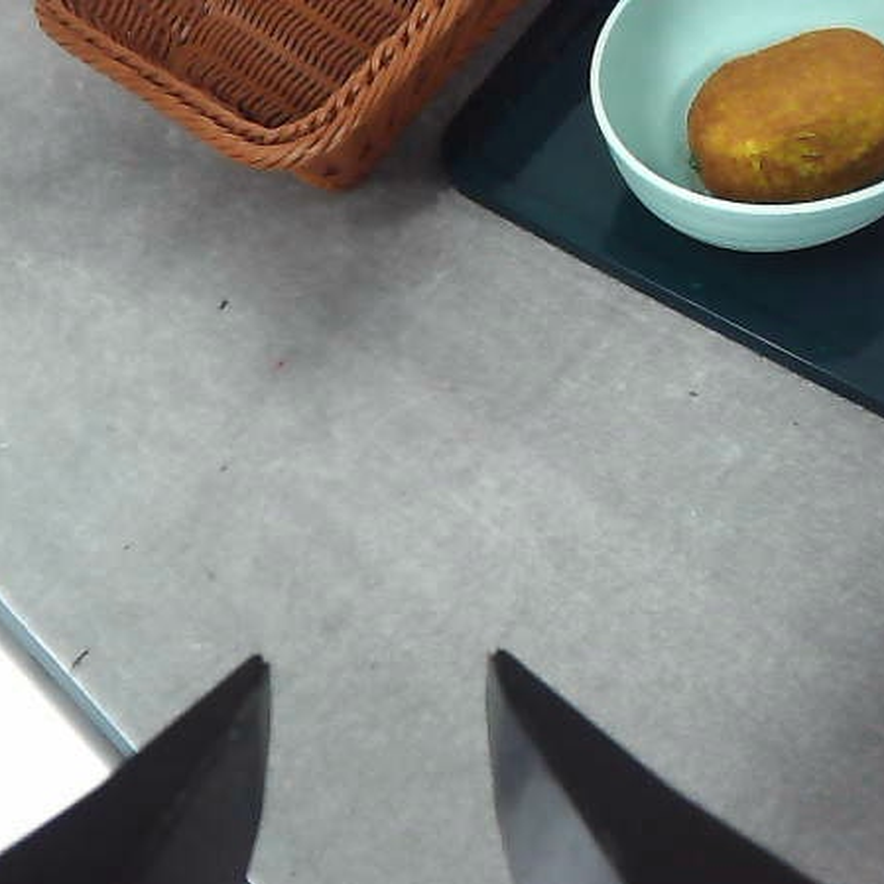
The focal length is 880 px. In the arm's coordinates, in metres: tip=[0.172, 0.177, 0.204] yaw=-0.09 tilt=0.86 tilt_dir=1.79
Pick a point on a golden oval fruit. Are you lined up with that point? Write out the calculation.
Golden oval fruit: at (802, 113)
Going straight down, the gripper lands at: (558, 796)
Offset right in the image ≈ 0.098 m
Offset up in the image ≈ 0.201 m
Image right, in the arm's axes = (cos(yaw), sin(yaw)) = (cos(-0.09), sin(-0.09)) = (0.996, -0.090)
Image up, in the arm's axes = (-sin(yaw), cos(yaw)) = (0.090, 0.996)
Move = offset right * image right + offset up * image up = 0.098 * (0.996, -0.090) + 0.201 * (0.090, 0.996) = (0.116, 0.191) m
Target = tip + move = (0.172, 0.177) + (0.116, 0.191) = (0.288, 0.368) m
Distance to move = sqrt(0.116^2 + 0.191^2) = 0.223 m
Lined up (within 0.02 m)? 0.223 >= 0.02, so no
